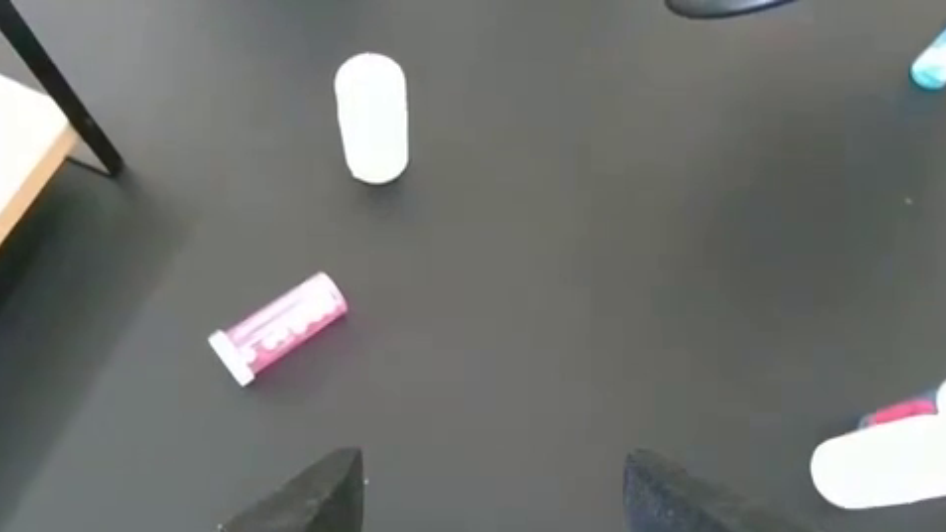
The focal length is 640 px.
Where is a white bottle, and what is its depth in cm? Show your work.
Position in the image: (367, 78)
Edge pixels: (369, 54), (375, 183)
Span in the image = sqrt((375 - 369)^2 + (183 - 54)^2) = 129 px
Actual span ≈ 6.3 cm
Depth = focal length * actual span / span in the image = 640 * 6.3 / 129 = 31.3 cm
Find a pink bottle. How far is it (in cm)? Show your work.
Position in the image: (248, 346)
Edge pixels: (225, 362), (333, 284)
Span in the image = sqrt((333 - 225)^2 + (362 - 284)^2) = 133 px
Actual span ≈ 6.1 cm
Depth = focal length * actual span / span in the image = 640 * 6.1 / 133 = 29.4 cm
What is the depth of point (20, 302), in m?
0.318
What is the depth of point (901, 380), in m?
0.321
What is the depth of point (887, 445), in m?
0.265
